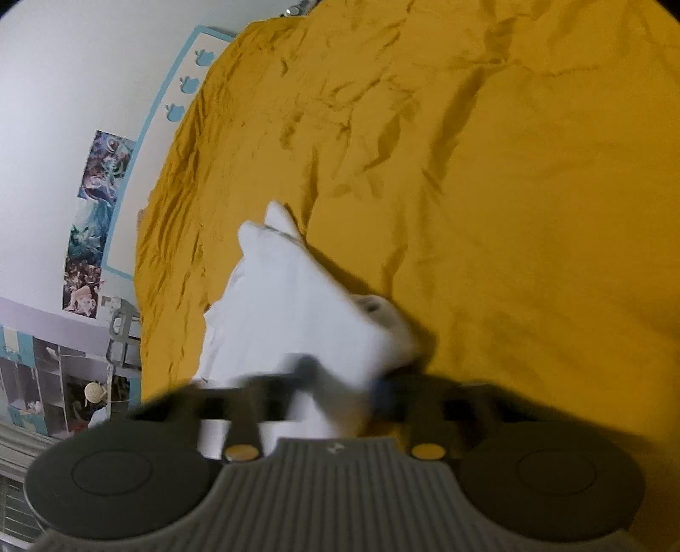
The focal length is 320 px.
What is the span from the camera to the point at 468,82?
166 mm

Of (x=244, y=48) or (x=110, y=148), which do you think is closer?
(x=244, y=48)

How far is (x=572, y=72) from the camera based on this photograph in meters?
0.105

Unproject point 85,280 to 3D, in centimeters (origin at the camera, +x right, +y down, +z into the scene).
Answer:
(-178.3, -4.0, 172.6)

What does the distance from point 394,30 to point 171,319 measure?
1.064 metres

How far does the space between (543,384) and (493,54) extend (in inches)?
7.82

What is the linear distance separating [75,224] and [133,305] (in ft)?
2.353

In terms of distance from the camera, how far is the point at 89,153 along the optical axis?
1364 millimetres

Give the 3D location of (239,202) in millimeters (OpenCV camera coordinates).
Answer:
(-196, -165, 589)

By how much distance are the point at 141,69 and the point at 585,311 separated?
6.889 feet

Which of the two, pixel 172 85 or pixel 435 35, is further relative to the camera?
pixel 172 85

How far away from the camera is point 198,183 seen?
1327 mm

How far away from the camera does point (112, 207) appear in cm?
159.6

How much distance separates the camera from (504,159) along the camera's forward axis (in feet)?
0.448

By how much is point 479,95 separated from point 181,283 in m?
1.052

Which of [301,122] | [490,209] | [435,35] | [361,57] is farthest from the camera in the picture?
[301,122]

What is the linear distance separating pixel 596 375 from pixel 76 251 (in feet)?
7.946

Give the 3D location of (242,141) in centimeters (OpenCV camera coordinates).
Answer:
(-26.2, -39.4, 77.6)

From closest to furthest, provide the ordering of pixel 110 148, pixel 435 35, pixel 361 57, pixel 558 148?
pixel 558 148 → pixel 435 35 → pixel 361 57 → pixel 110 148

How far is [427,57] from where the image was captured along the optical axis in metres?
0.211

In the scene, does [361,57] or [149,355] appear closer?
[361,57]

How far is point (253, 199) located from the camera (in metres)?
0.507

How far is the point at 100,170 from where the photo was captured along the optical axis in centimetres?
145.3
